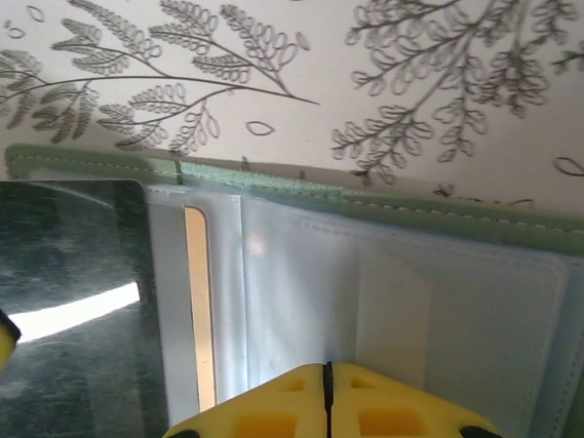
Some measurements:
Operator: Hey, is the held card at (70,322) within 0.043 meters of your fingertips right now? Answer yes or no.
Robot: no
